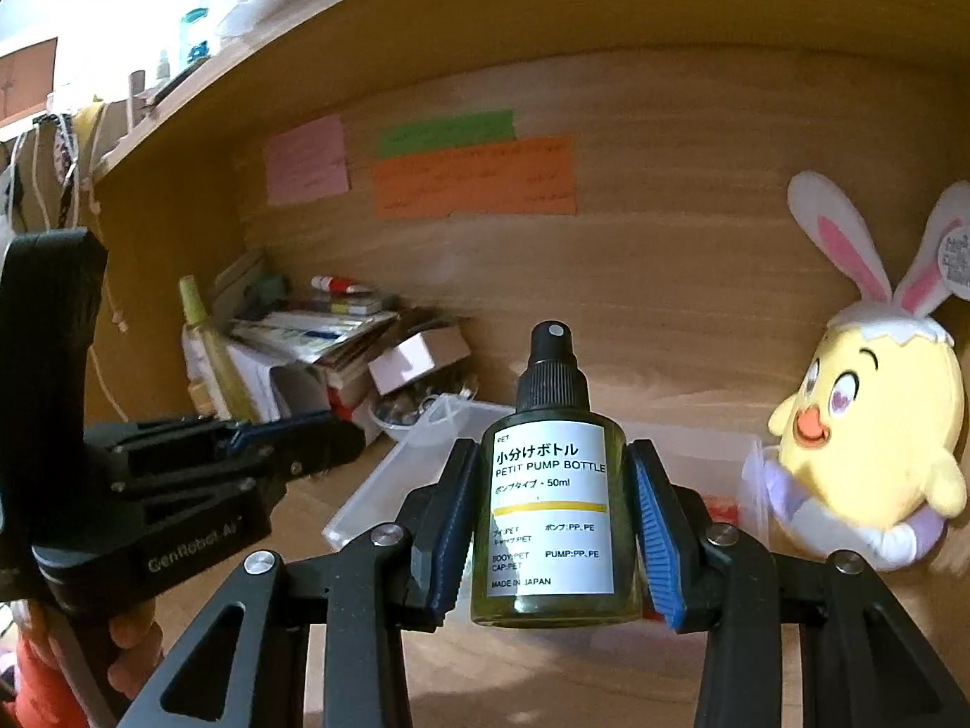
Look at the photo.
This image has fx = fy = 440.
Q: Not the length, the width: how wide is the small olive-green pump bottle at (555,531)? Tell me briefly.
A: Probably around 1.3 inches.
